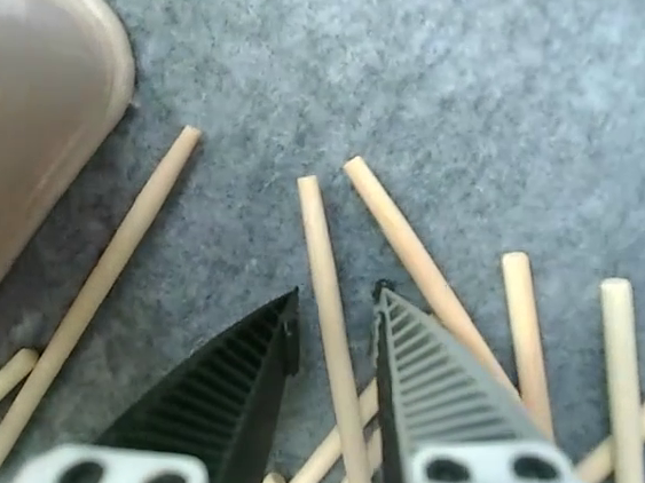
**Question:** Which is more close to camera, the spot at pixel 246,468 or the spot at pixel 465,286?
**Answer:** Going with the spot at pixel 246,468.

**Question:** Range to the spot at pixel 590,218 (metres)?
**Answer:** Approximately 0.113 meters.

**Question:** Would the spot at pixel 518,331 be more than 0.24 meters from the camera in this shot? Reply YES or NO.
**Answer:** NO

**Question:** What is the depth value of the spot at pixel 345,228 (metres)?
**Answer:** It's roughly 0.119 meters from the lens.

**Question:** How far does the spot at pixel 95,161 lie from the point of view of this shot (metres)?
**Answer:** Roughly 0.123 meters from the viewpoint.

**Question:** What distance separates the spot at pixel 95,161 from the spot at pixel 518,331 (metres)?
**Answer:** Estimated: 0.106 meters.

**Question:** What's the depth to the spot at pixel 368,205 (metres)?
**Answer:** 0.115 meters, roughly.

